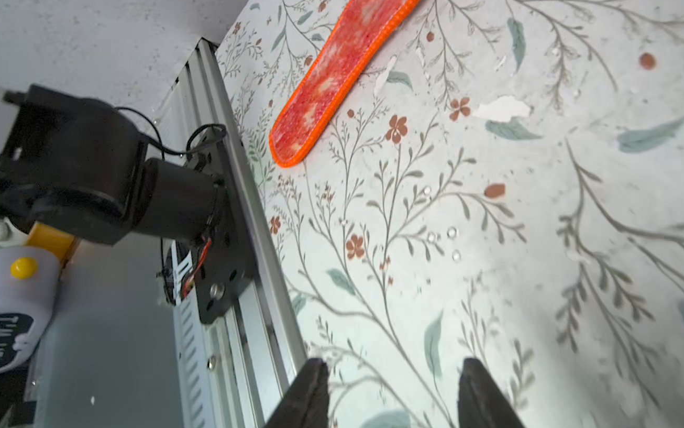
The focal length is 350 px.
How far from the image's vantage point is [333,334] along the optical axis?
0.228 meters

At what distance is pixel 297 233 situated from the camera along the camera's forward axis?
0.910 feet

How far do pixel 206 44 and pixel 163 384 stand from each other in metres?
0.433

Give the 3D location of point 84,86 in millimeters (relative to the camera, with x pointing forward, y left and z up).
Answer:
(554, 366, 176)

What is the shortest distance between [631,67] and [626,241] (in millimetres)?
74

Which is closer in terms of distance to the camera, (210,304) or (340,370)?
(340,370)

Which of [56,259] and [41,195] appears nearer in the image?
[41,195]

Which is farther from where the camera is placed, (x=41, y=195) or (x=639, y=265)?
(x=41, y=195)

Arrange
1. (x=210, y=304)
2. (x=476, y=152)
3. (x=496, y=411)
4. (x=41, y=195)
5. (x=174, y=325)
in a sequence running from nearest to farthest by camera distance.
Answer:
1. (x=496, y=411)
2. (x=476, y=152)
3. (x=41, y=195)
4. (x=210, y=304)
5. (x=174, y=325)

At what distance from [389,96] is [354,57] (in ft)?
0.159

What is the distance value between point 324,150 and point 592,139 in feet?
0.604

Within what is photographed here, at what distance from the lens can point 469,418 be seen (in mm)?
87

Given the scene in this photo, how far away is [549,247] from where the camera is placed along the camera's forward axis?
0.148 metres

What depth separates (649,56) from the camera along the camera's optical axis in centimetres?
13.2

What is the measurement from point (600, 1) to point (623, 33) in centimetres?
2.3

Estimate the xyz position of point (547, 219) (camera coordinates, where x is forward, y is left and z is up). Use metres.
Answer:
(0.151, -0.095, -0.002)

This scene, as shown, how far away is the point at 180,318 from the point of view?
367 mm

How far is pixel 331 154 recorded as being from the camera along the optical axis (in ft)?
0.886

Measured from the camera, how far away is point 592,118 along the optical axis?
0.144 m

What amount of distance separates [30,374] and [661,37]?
89.3 centimetres

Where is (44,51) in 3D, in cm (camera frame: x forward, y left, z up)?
(51.0, 38.8, 20.4)

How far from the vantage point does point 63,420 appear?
0.514 m

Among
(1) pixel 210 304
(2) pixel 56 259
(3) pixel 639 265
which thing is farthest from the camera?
(2) pixel 56 259
